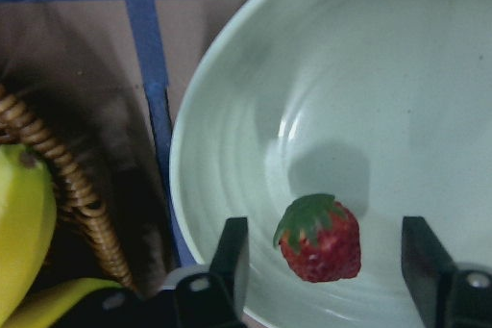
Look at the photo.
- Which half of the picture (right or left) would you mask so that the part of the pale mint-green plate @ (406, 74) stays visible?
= left
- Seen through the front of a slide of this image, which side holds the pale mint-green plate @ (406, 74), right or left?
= right
